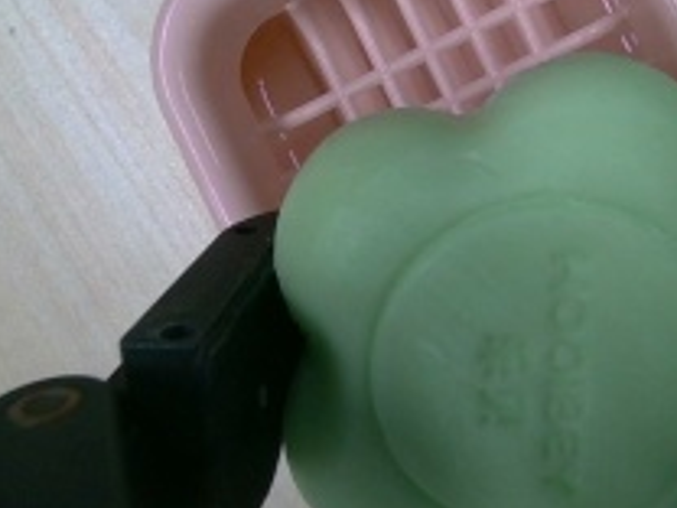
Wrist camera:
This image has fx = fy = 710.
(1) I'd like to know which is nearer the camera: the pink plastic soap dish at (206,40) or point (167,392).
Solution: point (167,392)
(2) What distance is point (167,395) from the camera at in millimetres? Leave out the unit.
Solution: 70
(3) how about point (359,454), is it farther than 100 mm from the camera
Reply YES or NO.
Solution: NO
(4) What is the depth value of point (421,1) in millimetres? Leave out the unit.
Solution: 119
